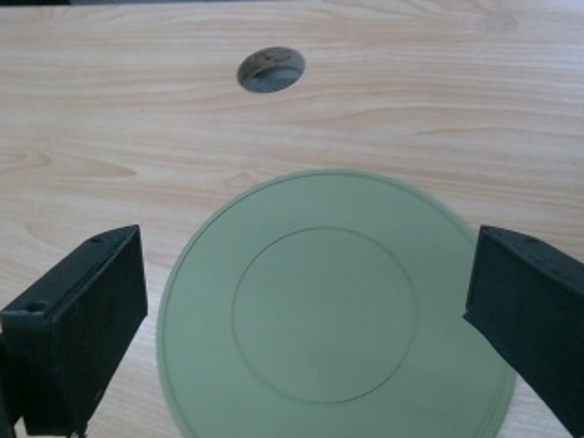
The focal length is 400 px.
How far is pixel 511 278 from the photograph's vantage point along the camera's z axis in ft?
0.276

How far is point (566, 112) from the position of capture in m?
0.225

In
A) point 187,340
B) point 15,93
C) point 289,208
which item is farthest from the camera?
point 15,93

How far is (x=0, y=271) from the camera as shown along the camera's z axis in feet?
0.743

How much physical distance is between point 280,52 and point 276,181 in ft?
0.417

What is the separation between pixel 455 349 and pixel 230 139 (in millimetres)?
173

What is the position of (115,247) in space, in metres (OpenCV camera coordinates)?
(-0.037, 0.006, 0.082)

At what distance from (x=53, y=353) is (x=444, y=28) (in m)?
0.299

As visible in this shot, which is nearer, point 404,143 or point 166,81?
point 404,143

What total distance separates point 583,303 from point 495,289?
0.021 meters

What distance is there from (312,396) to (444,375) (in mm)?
54

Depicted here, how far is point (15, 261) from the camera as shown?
22.9 centimetres

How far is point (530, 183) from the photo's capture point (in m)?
0.207

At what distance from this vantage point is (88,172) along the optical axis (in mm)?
258

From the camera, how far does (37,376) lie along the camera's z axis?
0.060 m

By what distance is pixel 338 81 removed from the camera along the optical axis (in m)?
0.265

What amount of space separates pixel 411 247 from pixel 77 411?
15.9 cm

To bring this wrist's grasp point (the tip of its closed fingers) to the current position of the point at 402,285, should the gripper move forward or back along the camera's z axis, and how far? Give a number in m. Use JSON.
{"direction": "forward", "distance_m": 0.070}

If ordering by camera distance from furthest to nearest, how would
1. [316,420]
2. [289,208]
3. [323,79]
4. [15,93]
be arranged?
[15,93]
[323,79]
[289,208]
[316,420]

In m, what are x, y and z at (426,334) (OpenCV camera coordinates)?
(0.057, 0.049, 0.171)

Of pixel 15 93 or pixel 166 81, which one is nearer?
pixel 166 81

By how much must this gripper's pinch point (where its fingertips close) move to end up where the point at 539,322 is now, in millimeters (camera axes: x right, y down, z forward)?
(44, 13, -35)

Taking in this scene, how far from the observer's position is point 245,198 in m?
0.221

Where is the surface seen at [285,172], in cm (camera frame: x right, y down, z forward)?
(-0.4, -2.7, 23.3)

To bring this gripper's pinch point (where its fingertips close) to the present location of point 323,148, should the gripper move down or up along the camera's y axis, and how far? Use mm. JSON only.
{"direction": "up", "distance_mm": 48}

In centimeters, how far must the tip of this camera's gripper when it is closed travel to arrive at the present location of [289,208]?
10.1

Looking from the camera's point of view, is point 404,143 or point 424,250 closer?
point 424,250
